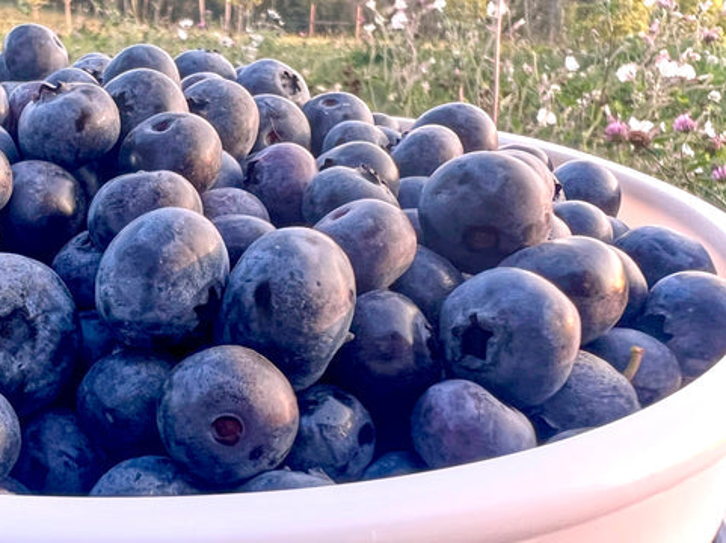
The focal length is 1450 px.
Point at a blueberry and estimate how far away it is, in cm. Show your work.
Position in the image: (290, 302)
Opposite edges: (293, 386), (295, 228)
Apparent size = √((295 - 293)² + (386 - 228)²) = 158 px
Actual size ≈ 1.6 cm
Distance = focal length × actual size / apparent size = 1450 × 1.6 / 158 = 14.7 cm
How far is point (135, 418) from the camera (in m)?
0.146
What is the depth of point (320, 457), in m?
0.146
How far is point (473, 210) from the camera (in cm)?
15.1
